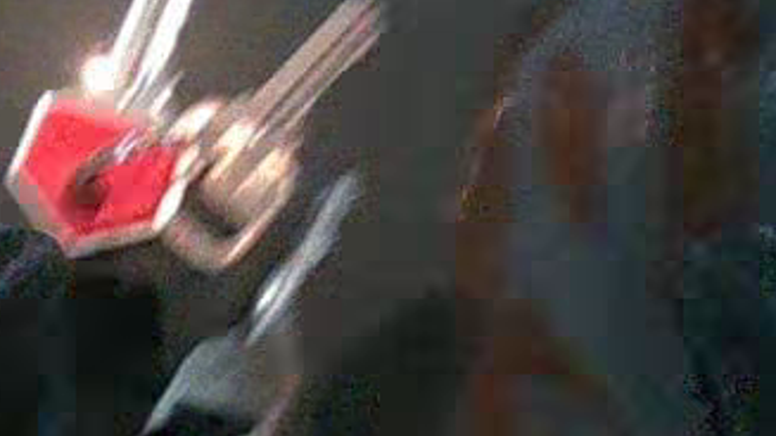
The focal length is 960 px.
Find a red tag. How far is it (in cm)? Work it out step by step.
Pixel: (70, 131)
Endpoints: (18, 154), (170, 215)
Size in pixels = √((170 - 18)² + (215 - 154)²) = 164 px
Physical size ≈ 2.0 cm
Depth = focal length × physical size / size in pixels = 960 × 2.0 / 164 = 11.7 cm
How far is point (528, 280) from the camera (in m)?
0.13
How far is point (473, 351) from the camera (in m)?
0.13
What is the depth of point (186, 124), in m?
0.12
